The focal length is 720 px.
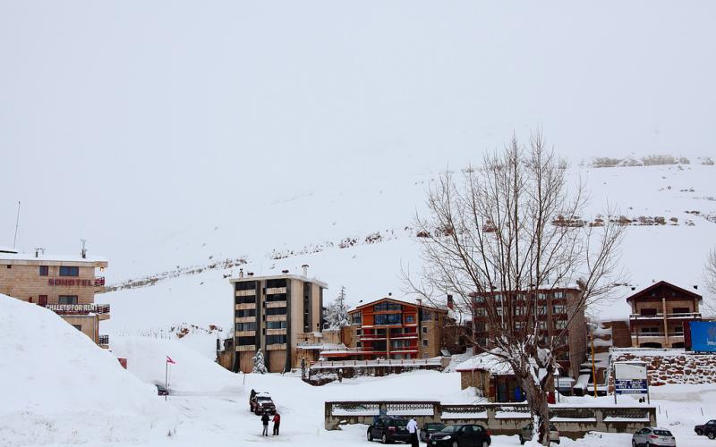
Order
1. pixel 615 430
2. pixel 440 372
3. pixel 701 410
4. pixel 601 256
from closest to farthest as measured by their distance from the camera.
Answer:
pixel 601 256
pixel 615 430
pixel 701 410
pixel 440 372

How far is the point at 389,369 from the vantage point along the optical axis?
7869cm

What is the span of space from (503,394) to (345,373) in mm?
30499

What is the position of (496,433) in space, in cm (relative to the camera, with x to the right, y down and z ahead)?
(746, 1132, 3856)

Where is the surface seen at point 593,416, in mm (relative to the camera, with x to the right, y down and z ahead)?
(12554, 10267, 38062)

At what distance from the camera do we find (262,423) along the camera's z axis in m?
39.5

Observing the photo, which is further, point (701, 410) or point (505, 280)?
point (701, 410)

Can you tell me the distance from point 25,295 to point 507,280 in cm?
4766

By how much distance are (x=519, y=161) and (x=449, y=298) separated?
6124 mm

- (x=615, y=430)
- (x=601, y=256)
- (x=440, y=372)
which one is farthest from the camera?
(x=440, y=372)

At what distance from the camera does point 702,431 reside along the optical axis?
1622 inches

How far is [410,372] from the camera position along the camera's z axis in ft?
254

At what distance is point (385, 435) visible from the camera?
3584 cm

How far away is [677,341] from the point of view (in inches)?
2758

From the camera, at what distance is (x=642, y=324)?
75062 millimetres

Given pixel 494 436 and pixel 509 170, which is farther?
pixel 494 436

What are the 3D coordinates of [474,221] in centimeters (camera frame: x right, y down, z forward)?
(475, -9, 2906)

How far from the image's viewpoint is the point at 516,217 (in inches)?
1064

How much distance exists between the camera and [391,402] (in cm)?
4059

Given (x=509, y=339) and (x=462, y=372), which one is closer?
(x=509, y=339)

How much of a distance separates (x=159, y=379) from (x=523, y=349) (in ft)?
129

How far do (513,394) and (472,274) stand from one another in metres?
27.9

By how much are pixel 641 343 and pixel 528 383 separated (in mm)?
51445
